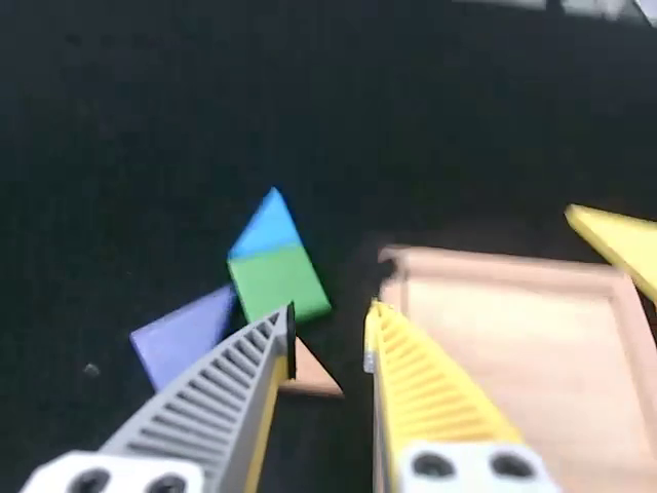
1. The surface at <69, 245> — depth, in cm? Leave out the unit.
21.9
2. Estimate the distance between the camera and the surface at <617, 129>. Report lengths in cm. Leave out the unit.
28.8
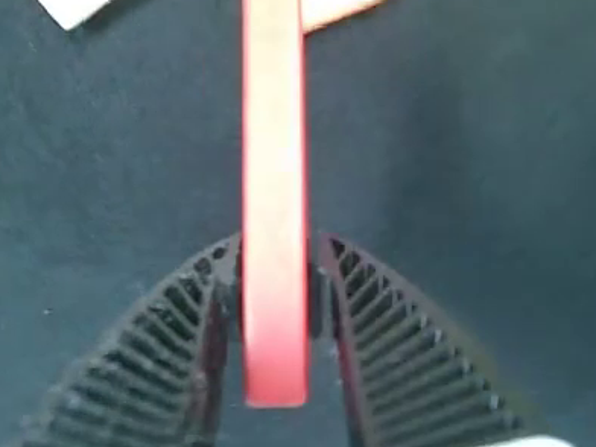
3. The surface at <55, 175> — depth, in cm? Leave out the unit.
19.8
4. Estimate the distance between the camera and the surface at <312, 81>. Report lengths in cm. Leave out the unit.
19.6
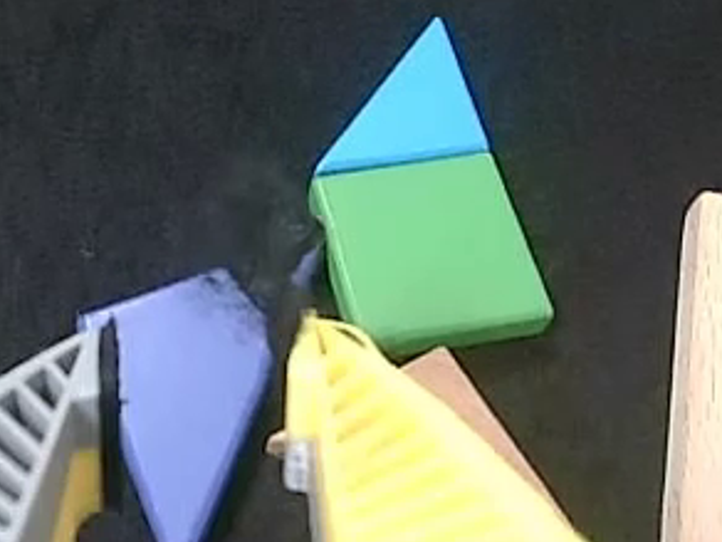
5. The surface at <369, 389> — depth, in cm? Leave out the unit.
12.3
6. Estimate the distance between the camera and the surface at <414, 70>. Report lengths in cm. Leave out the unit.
21.9
